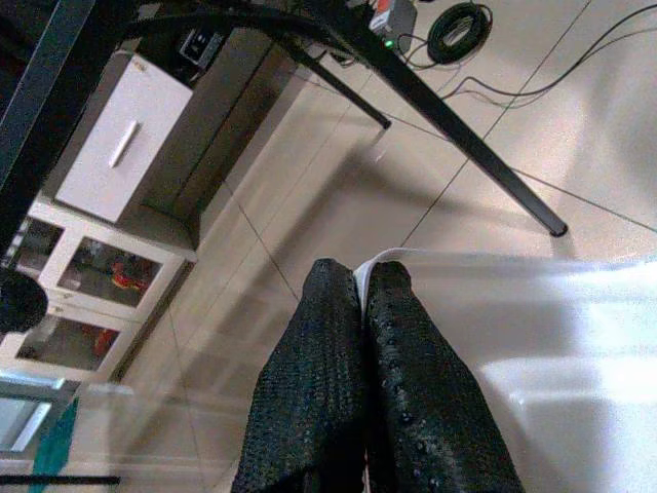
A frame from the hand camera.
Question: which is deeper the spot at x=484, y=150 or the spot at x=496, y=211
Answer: Looks like the spot at x=496, y=211.

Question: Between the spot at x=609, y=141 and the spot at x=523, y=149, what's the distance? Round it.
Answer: My estimate is 14 cm.

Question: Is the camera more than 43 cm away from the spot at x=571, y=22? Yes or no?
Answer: Yes

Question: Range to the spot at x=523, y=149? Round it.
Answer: That's 78 cm.

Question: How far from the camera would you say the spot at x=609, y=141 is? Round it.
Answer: It's roughly 68 cm from the lens.

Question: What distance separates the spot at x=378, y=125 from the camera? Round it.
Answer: Roughly 112 cm.

